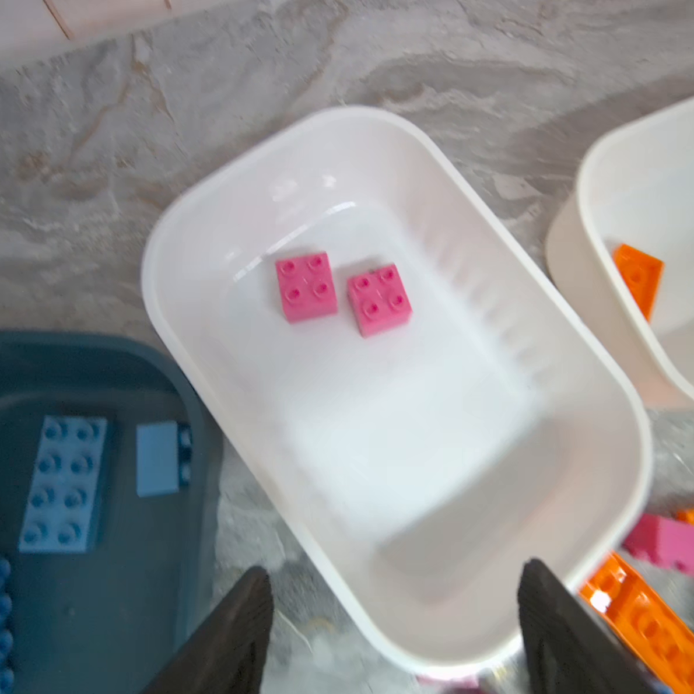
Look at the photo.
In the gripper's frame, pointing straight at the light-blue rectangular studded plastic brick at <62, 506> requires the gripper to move down.
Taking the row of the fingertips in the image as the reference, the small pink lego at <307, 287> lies above it.
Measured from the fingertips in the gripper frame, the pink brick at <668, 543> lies 6.0 in to the right, 3.6 in down and 3.4 in forward.
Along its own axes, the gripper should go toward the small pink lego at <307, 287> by 1.9 in to the left and 0.8 in up.
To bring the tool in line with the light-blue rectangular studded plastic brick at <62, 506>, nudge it left.
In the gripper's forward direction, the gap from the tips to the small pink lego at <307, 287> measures 6.5 in.
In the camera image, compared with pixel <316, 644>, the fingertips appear higher.
